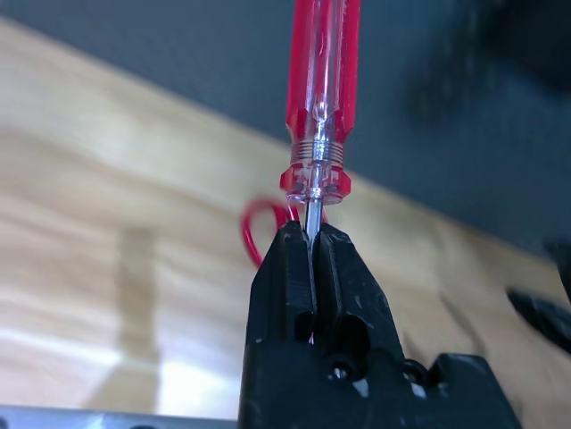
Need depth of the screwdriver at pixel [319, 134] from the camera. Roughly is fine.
5 inches
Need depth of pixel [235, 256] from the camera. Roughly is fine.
11 inches
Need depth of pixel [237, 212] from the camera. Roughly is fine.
12 inches
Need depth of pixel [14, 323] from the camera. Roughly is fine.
8 inches
